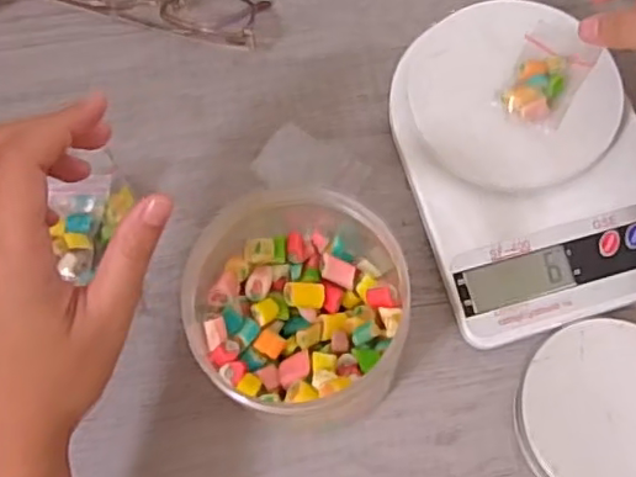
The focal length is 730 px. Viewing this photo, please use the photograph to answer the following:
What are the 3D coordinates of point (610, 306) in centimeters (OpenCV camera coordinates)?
(14.6, 3.4, 35.3)

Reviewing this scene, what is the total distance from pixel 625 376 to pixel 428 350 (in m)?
0.095

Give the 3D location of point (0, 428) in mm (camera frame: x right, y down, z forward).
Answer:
(-112, 67, 274)

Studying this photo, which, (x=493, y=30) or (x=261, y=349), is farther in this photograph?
(x=493, y=30)

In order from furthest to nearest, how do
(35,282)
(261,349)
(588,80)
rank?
(588,80) > (261,349) > (35,282)

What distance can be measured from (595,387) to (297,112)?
21.8 cm

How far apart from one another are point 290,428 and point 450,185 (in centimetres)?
14.5

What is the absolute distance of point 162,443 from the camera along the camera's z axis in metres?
0.365

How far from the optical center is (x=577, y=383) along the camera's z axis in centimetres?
34.2

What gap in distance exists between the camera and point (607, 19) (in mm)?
335

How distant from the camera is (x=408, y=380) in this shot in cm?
36.2

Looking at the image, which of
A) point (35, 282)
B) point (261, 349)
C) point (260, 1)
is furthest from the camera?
point (260, 1)

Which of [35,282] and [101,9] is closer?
[35,282]

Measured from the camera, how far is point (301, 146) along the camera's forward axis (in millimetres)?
411

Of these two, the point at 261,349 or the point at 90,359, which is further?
the point at 261,349

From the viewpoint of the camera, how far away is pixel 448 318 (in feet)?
1.215

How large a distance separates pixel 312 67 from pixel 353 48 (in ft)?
0.091

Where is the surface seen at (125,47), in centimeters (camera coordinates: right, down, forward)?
(-11.6, -11.6, 44.4)

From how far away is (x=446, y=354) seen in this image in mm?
365

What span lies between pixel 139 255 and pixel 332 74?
202 mm

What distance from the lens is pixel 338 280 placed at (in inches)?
13.23

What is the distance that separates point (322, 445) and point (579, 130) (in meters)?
0.204

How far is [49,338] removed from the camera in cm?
26.5
